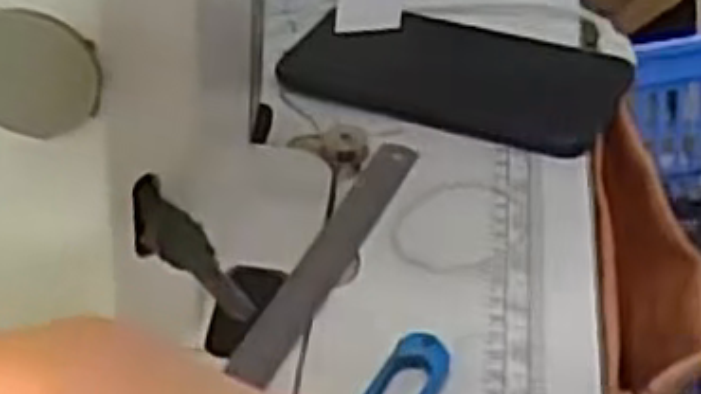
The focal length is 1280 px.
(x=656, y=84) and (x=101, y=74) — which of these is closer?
(x=101, y=74)

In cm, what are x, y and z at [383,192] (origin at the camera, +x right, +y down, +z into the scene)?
(1.5, -0.2, 57.7)

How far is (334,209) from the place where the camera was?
57.0cm

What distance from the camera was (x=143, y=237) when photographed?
44.5cm

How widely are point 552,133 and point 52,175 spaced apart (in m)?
0.243

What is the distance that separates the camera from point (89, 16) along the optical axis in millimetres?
385

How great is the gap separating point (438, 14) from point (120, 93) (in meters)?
0.297

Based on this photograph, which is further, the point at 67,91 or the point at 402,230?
the point at 402,230

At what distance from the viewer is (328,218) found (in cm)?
56.4

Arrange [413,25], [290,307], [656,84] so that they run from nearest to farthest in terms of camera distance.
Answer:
[290,307] → [413,25] → [656,84]

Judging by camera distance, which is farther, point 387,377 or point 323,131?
point 323,131

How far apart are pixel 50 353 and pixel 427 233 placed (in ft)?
1.102

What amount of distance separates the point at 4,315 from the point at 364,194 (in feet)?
0.578

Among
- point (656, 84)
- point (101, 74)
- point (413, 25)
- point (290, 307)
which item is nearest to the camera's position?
point (101, 74)

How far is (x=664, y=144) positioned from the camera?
39.85 inches

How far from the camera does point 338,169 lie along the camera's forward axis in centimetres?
58.8

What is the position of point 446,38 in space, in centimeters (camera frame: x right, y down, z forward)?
(4.8, -8.0, 65.0)

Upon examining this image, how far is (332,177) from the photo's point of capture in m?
0.586

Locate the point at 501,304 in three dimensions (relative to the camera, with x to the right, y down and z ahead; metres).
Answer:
(0.059, 0.042, 0.512)

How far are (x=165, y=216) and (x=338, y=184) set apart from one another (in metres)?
0.156

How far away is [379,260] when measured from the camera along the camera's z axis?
0.536 metres

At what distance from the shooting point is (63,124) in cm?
40.9

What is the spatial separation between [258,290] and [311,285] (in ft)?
0.073
